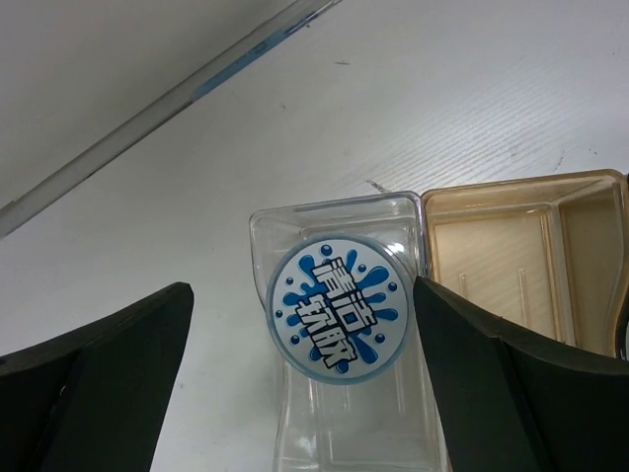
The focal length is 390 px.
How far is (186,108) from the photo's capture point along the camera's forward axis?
0.268 m

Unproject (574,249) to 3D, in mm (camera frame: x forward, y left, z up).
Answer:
(197, -133, -7)

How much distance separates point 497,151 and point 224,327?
0.652 ft

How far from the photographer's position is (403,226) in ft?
0.540

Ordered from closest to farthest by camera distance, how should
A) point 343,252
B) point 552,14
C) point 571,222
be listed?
1. point 343,252
2. point 571,222
3. point 552,14

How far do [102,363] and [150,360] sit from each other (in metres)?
0.025

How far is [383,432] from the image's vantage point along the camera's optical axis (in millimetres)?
228

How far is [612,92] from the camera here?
0.698ft

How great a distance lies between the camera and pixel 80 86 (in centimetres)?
24.8

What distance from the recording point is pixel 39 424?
6.8 centimetres

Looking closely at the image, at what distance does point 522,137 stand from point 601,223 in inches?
3.03

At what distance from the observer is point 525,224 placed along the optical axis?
217mm

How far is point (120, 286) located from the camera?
0.890 feet

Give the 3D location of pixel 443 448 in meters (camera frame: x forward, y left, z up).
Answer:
(0.218, -0.073, -0.121)

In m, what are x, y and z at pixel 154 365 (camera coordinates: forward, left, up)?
(0.115, 0.048, -0.039)

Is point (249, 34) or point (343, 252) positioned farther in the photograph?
point (249, 34)

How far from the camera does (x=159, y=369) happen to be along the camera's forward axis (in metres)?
0.118

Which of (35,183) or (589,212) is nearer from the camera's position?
(589,212)

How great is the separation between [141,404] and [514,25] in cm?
26.4

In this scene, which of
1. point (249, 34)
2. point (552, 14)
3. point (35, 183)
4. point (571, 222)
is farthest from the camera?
point (35, 183)

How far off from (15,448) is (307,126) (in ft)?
0.710

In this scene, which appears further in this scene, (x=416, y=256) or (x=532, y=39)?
(x=532, y=39)

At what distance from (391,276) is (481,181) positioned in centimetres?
10.6
